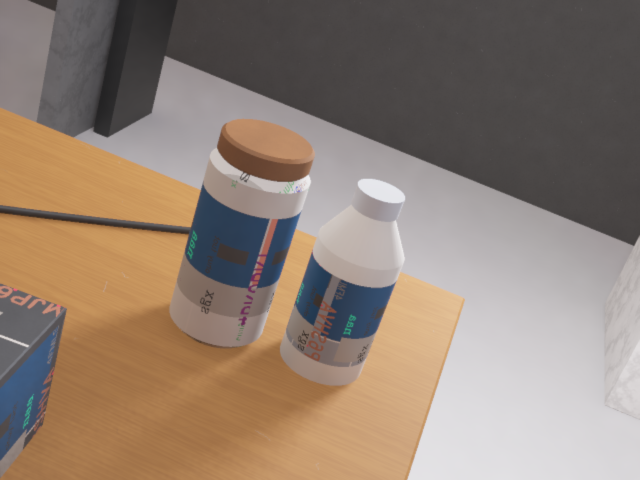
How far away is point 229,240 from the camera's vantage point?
55.3 centimetres

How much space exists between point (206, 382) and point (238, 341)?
0.132ft

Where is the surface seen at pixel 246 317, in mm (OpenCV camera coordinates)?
(-46, 48, 582)

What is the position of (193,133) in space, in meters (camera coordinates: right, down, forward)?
(-0.355, -0.299, 2.625)

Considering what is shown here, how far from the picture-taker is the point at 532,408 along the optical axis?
1.893 meters

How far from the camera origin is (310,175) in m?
2.610

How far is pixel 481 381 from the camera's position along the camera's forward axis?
6.316 feet

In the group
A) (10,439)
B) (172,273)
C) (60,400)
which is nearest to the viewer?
(10,439)

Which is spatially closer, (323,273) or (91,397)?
(91,397)

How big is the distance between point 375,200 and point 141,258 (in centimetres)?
19.8

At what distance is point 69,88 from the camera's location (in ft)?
7.320

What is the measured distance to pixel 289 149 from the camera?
0.550 metres

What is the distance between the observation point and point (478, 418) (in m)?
1.804

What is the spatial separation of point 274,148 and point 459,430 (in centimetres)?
130.5

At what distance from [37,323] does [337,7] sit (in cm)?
258.8

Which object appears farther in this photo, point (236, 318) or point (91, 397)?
point (236, 318)

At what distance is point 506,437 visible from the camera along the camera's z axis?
177.6cm

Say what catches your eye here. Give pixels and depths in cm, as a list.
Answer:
- bottle [346, 287]: 56.2 cm
